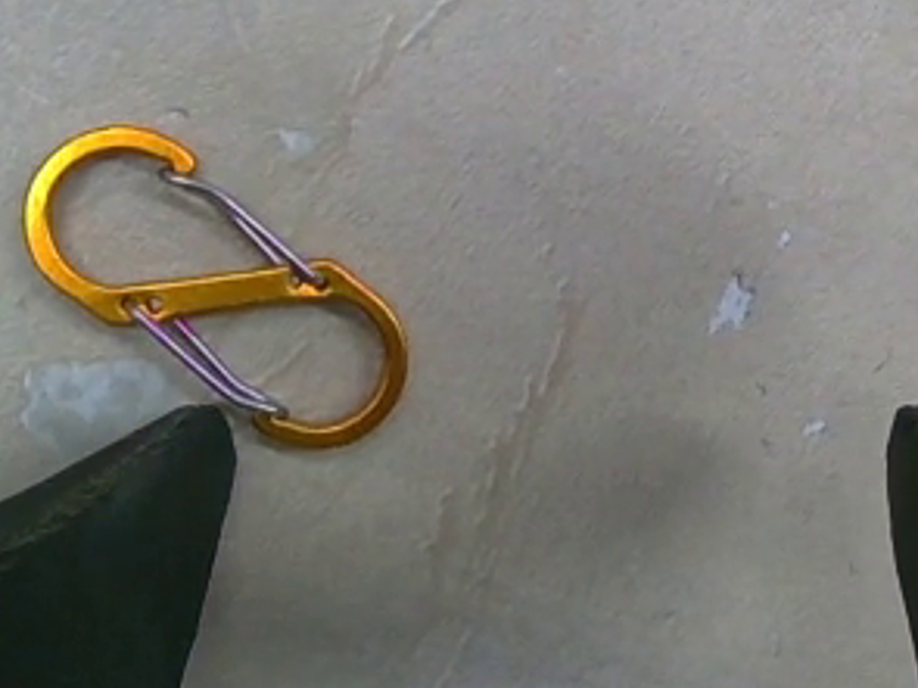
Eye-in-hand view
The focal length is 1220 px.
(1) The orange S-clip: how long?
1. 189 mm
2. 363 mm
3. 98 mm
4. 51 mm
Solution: 4
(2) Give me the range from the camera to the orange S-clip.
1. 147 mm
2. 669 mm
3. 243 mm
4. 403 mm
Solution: 1
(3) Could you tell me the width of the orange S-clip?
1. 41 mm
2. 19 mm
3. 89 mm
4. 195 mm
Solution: 2
